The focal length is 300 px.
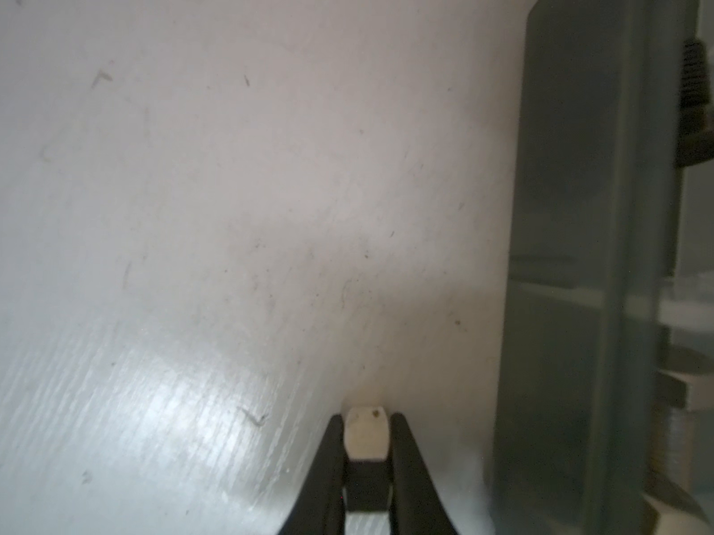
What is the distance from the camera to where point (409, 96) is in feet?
0.314

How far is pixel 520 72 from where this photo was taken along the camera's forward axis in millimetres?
99

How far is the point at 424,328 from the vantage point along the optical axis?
3.99 inches

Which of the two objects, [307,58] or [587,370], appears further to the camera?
[307,58]

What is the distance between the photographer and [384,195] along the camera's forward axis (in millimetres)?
97

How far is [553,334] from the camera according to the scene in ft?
0.248

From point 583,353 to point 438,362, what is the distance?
4.6 centimetres

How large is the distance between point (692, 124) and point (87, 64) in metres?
0.174

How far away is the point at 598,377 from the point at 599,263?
0.87 inches

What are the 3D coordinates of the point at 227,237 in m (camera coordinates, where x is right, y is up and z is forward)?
(-0.039, 0.009, 0.093)

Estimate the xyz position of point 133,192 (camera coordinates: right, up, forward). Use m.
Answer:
(-0.065, 0.021, 0.090)

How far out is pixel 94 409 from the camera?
3.68 inches

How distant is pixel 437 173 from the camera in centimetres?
9.8

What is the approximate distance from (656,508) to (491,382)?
0.046 meters

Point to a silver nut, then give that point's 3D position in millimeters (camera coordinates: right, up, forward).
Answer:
[367, 433], at (3, -43, 83)

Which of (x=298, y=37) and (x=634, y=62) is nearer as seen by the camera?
(x=634, y=62)

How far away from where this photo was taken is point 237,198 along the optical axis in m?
0.093
